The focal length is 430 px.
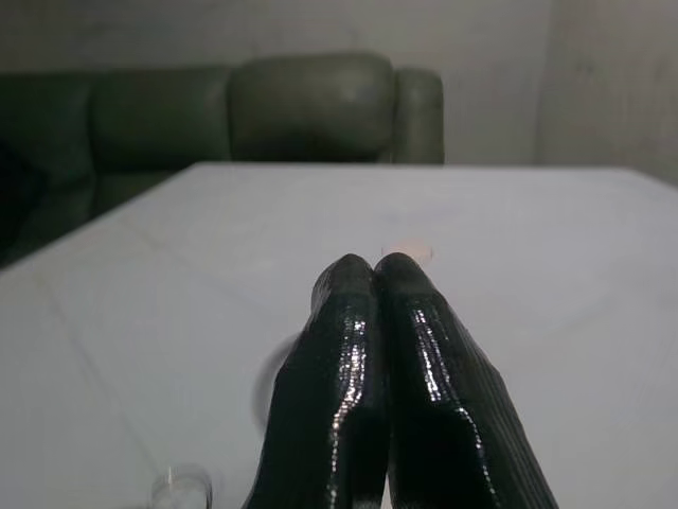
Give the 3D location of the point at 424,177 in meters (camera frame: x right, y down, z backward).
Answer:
(0.177, -0.138, -0.861)

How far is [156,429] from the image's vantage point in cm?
21.4

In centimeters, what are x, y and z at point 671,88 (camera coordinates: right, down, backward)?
(67.4, -31.6, -86.3)

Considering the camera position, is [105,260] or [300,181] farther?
[300,181]

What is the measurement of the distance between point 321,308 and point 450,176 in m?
0.841

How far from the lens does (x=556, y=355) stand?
260 millimetres

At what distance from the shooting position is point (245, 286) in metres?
0.356

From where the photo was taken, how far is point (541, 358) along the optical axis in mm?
258

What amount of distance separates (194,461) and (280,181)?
0.691 metres

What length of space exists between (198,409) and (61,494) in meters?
0.065

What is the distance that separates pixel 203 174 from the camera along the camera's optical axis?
87.9cm

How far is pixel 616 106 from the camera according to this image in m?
1.068

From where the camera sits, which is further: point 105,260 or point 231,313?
point 105,260

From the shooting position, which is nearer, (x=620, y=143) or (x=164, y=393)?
(x=164, y=393)

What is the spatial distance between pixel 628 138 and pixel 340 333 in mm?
1195

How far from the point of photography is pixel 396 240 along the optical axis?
1.448 ft

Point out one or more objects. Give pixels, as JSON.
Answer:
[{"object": "key ring", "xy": [178, 488]}]

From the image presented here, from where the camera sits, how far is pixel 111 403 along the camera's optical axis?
0.763ft
